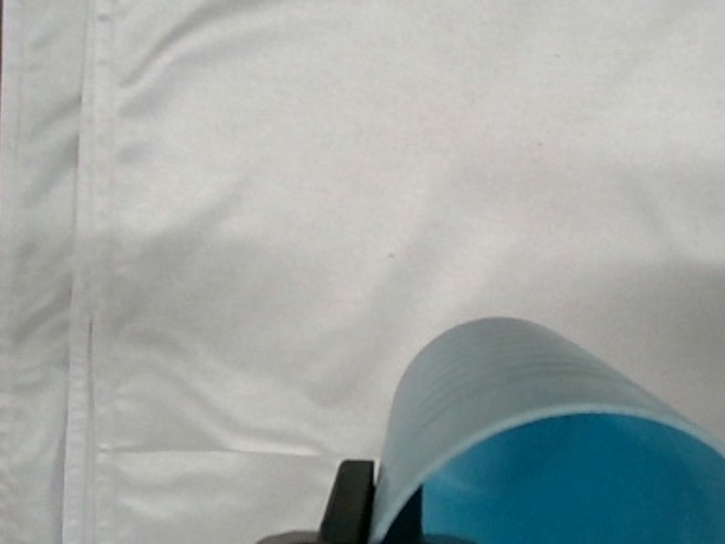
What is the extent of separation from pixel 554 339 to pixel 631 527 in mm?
49

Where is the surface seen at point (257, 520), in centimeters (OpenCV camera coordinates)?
(-6.1, 14.6, 44.2)

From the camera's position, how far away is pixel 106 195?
40.1 centimetres

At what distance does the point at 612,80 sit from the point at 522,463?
255 mm

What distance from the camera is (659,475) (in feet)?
0.563

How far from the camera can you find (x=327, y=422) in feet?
1.408

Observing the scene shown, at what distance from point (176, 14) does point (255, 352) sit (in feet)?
0.609

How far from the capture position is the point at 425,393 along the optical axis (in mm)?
163

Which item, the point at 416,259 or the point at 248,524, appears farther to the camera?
the point at 248,524

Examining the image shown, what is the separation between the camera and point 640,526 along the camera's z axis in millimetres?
172

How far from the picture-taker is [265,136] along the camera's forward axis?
39.4 cm

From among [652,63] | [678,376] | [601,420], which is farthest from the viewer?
[678,376]

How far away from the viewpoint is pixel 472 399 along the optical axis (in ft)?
0.453

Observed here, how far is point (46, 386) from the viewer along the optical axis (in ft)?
1.397

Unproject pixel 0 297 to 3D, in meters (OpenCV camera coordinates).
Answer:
(-0.196, 0.014, 0.416)

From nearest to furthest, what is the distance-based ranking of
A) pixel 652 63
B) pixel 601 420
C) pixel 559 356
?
pixel 559 356
pixel 601 420
pixel 652 63

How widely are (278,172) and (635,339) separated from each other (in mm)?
225

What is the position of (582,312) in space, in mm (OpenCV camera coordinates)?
(127, 23, 414)

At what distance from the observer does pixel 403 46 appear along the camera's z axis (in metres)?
0.383

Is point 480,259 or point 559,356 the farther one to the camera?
point 480,259

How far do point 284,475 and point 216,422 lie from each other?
5.0cm

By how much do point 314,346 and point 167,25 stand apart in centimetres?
18.8

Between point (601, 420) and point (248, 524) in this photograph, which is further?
point (248, 524)
